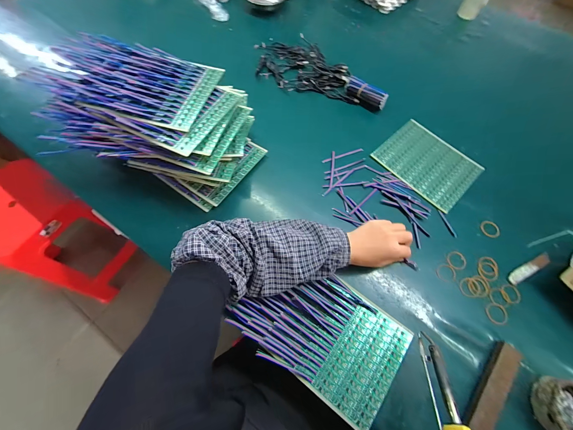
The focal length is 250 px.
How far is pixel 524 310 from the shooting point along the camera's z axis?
423 mm

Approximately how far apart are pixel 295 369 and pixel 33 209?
2.997ft

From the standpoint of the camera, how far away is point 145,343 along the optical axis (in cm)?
22.7

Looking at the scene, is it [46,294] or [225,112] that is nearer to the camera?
[225,112]

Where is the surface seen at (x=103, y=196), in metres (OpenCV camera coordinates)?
(-0.351, -0.035, 0.476)

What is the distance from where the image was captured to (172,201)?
1.634ft

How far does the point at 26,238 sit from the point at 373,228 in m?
0.943

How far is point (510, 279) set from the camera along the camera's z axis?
448 mm

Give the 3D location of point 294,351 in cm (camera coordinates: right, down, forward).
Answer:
(1.2, 21.4, 38.7)

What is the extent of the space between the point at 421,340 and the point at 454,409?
0.085m

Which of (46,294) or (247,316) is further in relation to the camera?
(46,294)

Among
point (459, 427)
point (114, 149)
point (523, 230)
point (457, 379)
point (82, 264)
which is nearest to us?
point (459, 427)

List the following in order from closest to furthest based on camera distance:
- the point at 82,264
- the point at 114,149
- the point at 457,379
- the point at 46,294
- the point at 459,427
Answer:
1. the point at 459,427
2. the point at 457,379
3. the point at 114,149
4. the point at 46,294
5. the point at 82,264

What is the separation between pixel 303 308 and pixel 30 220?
868mm

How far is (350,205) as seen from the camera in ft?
1.661

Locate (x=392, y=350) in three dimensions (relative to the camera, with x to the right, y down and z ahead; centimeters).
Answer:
(17.0, 21.6, 39.7)

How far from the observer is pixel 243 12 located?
80.1cm

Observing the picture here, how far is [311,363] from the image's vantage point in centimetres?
38.3

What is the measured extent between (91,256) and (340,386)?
1399 millimetres

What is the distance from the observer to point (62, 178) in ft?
1.584

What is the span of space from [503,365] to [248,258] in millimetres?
426

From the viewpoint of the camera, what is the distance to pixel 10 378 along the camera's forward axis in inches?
40.58

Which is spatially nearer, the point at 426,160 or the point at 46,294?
the point at 426,160
